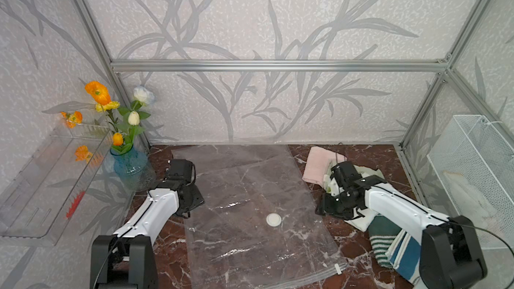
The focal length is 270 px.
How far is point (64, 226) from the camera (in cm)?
61.8
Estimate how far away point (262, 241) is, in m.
0.93
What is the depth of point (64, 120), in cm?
76.6
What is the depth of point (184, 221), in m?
0.97
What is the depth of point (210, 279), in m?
0.85
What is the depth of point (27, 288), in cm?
65.8
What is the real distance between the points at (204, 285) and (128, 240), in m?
0.44
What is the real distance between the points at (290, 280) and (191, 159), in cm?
64.6
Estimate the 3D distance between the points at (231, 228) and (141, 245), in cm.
53.3
